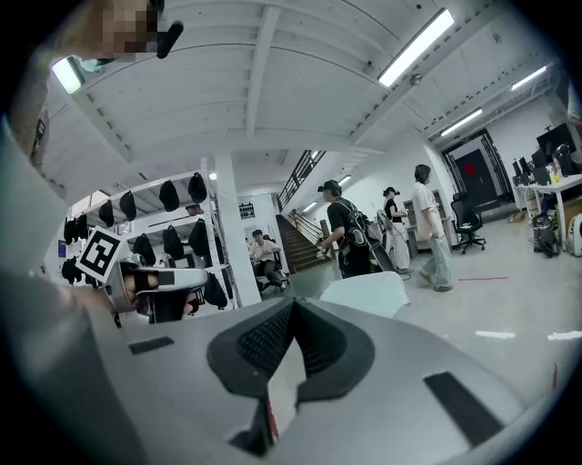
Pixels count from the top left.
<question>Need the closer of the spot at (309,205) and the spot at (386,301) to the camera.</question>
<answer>It looks like the spot at (386,301) is nearer.</answer>
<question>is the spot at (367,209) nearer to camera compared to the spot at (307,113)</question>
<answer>Nope</answer>
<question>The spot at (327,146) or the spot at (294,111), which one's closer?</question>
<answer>Pretty sure it's the spot at (294,111).</answer>
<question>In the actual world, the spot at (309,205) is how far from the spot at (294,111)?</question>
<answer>That's roughly 3.60 m.</answer>
